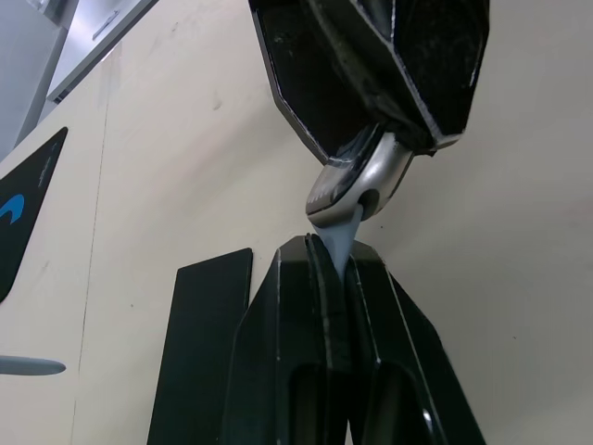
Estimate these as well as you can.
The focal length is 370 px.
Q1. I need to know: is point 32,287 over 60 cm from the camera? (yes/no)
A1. no

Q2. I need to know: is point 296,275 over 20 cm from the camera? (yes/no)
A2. no

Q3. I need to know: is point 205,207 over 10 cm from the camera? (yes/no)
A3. yes

